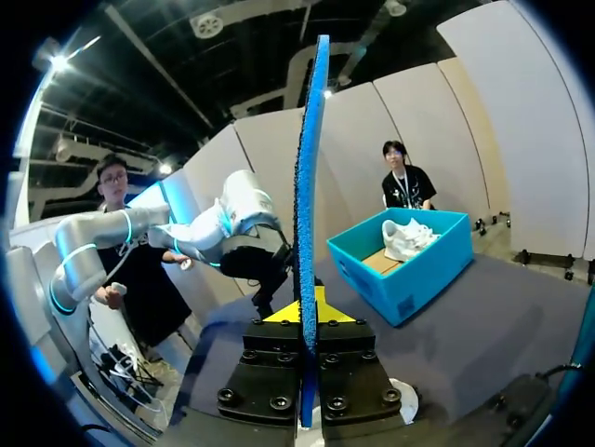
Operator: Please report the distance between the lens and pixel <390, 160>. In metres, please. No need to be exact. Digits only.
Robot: 1.47
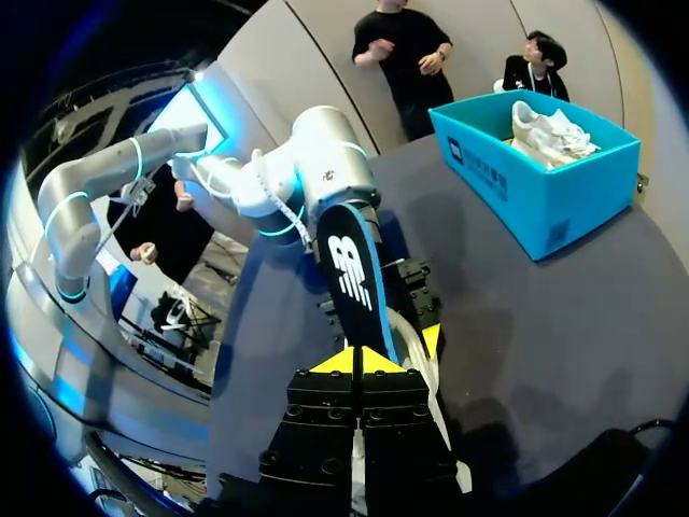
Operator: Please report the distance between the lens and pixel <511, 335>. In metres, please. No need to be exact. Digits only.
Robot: 0.21
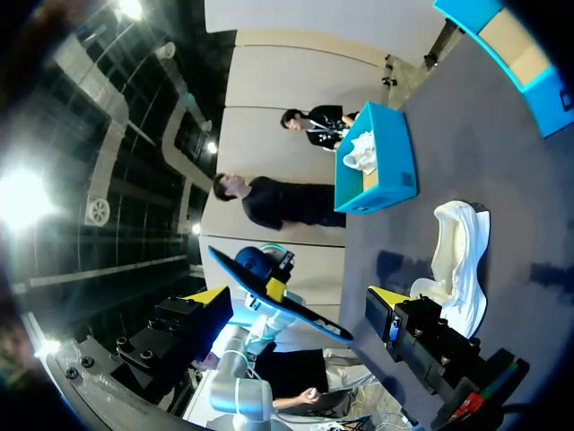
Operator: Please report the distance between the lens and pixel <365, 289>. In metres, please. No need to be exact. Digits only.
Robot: 0.72
